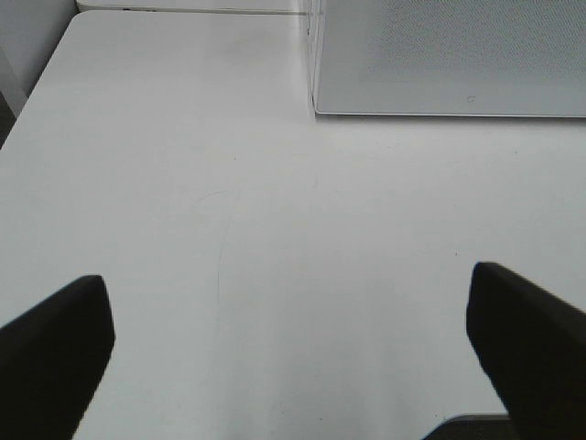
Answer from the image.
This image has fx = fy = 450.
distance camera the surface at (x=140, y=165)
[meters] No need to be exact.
0.47 meters
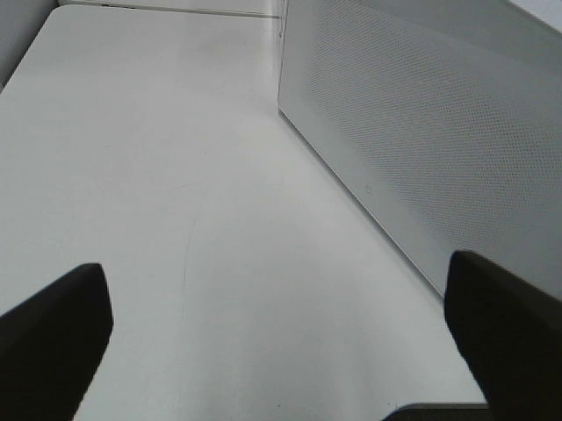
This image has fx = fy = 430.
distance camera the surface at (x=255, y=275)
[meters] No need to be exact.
0.39 meters
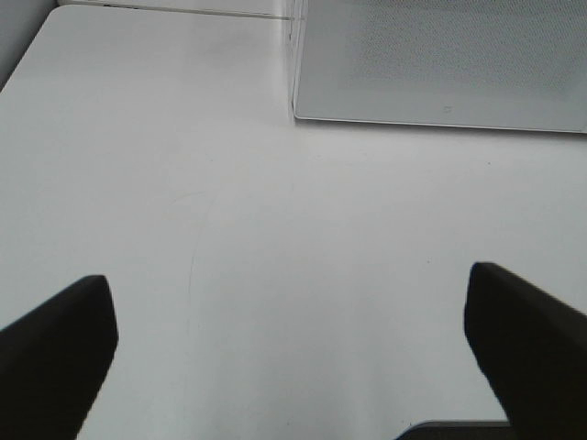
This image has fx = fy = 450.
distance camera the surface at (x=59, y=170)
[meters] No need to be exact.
0.46 meters
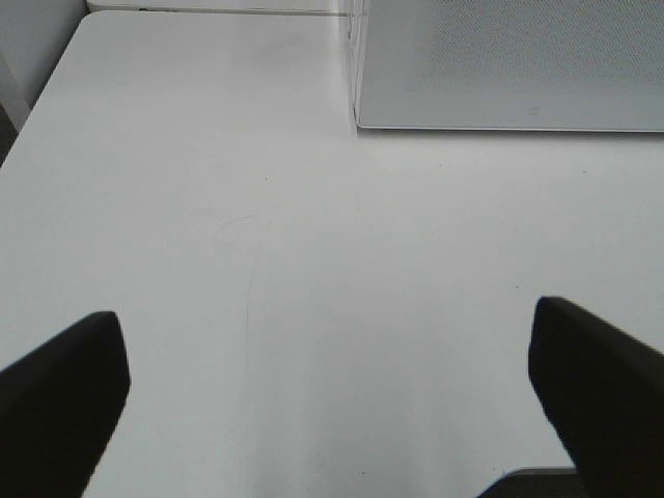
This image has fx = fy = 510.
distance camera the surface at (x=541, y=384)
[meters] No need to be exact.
0.12 meters
